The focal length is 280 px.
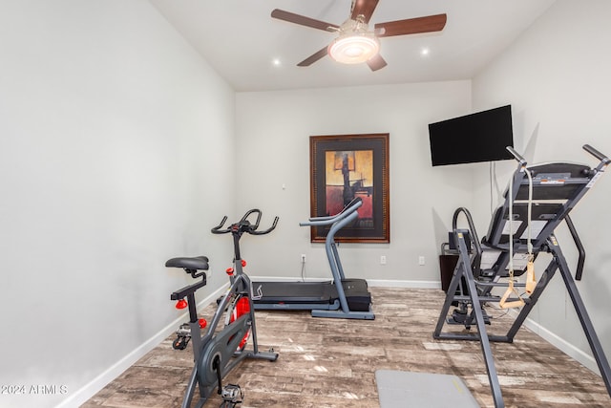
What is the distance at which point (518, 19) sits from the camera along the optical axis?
8.63 feet

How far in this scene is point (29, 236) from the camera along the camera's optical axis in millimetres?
1451

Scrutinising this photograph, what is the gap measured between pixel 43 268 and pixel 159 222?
103cm

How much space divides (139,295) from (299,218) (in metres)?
2.43

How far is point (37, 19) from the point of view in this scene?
151 cm

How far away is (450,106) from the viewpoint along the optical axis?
13.1ft

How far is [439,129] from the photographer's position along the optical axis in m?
3.65

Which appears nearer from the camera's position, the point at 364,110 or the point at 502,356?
the point at 502,356

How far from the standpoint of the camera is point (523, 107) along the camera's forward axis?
287cm

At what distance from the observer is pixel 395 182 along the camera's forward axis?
13.5 ft

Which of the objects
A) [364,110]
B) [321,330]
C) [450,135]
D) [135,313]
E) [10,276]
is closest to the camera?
[10,276]

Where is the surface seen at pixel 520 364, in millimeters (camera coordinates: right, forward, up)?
(1660, 2135, -1237)

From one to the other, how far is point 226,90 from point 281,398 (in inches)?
150

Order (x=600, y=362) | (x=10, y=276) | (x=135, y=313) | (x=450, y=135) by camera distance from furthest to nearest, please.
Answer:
(x=450, y=135), (x=135, y=313), (x=600, y=362), (x=10, y=276)

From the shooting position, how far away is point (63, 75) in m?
1.65

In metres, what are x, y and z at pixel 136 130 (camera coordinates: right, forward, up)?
(-1.38, 2.26, 0.60)

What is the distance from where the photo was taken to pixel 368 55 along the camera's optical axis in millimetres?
2143

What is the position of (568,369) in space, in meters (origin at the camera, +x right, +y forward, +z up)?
(1.96, 2.07, -1.23)

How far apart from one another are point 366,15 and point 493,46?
6.72ft

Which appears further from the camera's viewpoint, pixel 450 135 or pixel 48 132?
pixel 450 135

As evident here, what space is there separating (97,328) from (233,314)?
88 cm

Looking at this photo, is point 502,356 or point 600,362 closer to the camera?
point 600,362

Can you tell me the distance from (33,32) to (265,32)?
73.3 inches
